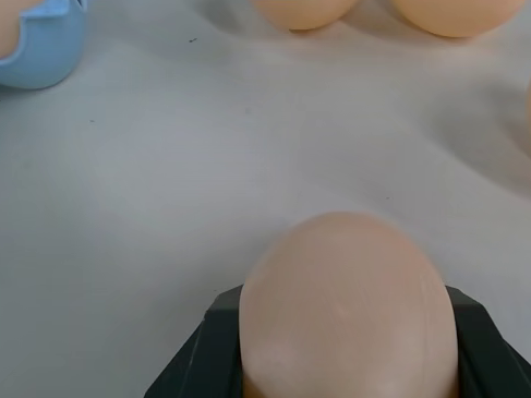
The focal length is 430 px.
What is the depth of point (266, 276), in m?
0.071
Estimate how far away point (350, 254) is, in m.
0.070
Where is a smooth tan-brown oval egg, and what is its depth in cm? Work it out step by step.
Location: (350, 348)
Edge pixels: (243, 363), (456, 351)
Size in pixels = √((456 - 243)² + (363 - 351)²) = 213 px
True size ≈ 3.3 cm
Depth = focal length · true size / size in pixels = 430 · 3.3 / 213 = 6.7 cm
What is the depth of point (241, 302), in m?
0.073
